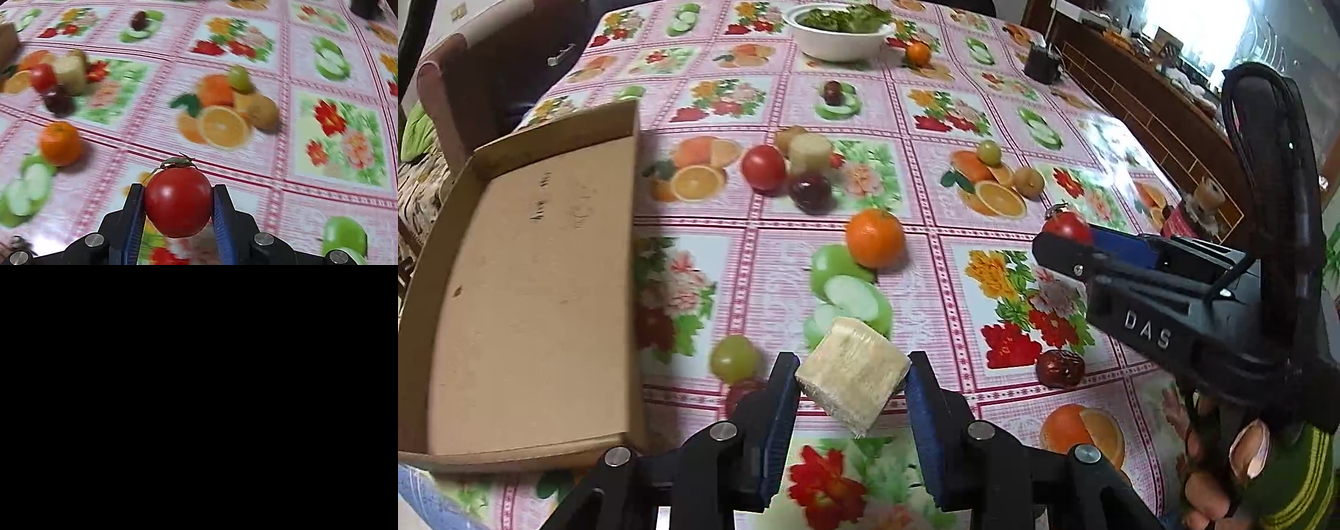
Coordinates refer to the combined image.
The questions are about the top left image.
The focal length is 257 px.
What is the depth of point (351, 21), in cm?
32.9
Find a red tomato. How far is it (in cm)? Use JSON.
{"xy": [178, 202], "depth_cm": 10.6}
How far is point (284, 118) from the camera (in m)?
0.216
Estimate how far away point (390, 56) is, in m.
0.264
